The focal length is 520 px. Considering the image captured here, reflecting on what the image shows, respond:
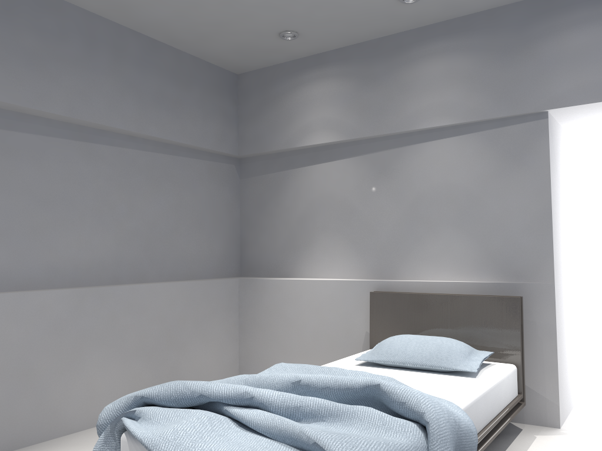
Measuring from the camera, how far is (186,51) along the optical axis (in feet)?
13.8

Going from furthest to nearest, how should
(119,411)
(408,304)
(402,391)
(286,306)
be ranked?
1. (286,306)
2. (408,304)
3. (119,411)
4. (402,391)

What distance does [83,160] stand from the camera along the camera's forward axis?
3555mm

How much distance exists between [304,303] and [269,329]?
15.6 inches

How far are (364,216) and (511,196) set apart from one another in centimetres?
110

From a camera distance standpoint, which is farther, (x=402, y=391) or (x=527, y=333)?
(x=527, y=333)

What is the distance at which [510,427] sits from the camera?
326cm

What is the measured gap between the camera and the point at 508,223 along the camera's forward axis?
3.46 meters

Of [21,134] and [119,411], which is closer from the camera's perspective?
[119,411]

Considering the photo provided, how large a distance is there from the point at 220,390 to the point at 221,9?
8.40 feet

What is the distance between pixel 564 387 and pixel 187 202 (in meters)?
3.07

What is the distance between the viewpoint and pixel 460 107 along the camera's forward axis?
3623mm

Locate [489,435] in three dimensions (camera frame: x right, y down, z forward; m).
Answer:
(0.95, 1.06, 2.63)

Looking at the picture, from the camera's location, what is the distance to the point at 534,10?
3382 millimetres

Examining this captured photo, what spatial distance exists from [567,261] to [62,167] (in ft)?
11.6

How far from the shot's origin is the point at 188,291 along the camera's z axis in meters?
4.02

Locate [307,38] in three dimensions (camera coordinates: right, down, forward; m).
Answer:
(0.05, -1.43, 3.98)

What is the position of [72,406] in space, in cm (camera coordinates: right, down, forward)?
(-143, 113, 326)

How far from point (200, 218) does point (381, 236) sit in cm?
154

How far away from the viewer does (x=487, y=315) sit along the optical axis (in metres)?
3.30

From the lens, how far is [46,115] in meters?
3.31

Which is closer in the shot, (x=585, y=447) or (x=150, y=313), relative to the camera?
(x=585, y=447)

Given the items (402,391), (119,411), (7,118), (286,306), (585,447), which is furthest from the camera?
(286,306)
